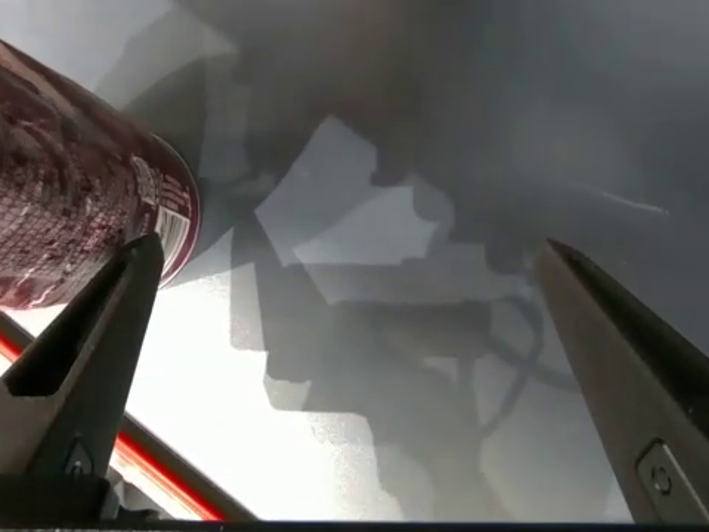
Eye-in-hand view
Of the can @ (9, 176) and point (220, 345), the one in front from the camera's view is the can @ (9, 176).
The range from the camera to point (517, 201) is 7.9 inches.
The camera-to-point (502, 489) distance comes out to 7.5 inches.
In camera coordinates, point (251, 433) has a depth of 7.5 inches.
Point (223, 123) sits 7.8 inches from the camera.
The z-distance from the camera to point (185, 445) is 7.4 inches.
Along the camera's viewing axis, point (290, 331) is 7.6 inches out.
